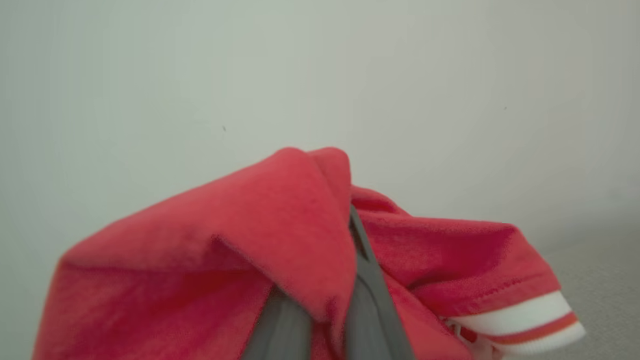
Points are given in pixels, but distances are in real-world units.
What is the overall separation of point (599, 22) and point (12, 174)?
104.3 centimetres

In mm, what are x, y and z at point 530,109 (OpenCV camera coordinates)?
(402, -135, 590)

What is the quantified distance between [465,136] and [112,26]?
60.5cm

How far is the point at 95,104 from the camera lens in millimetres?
504

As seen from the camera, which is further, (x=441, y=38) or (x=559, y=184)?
(x=559, y=184)

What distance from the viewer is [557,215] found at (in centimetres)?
66.5

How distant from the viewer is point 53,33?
1.547 ft

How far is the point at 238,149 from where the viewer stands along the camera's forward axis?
549mm

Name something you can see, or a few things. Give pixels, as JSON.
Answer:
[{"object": "white-banded cuff", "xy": [530, 321]}]

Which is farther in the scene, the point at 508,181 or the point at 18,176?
the point at 508,181

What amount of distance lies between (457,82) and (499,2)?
145mm

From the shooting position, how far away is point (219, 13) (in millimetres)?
493

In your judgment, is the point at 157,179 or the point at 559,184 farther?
the point at 559,184

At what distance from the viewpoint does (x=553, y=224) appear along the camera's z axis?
2.199 ft

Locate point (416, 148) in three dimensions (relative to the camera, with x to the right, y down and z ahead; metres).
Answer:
(0.179, -0.059, 0.588)

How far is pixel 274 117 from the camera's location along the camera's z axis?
54.3cm

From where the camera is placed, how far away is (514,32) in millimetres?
546

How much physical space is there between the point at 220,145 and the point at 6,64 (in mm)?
322
